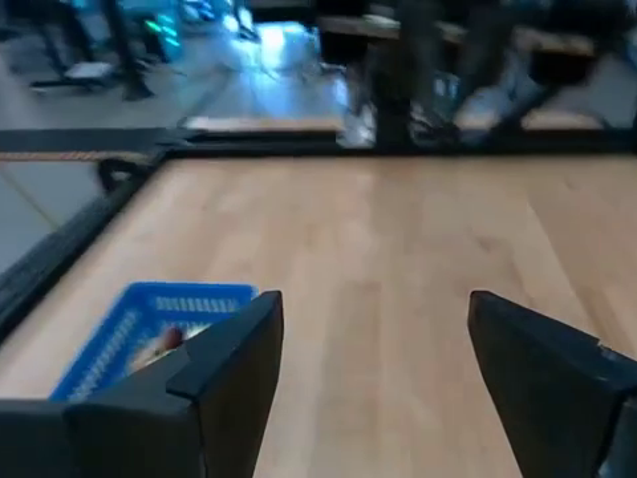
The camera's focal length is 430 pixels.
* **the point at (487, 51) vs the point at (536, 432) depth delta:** 17.4 centimeters
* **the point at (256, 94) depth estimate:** 352.8 centimeters
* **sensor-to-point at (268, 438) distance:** 31.1 centimeters
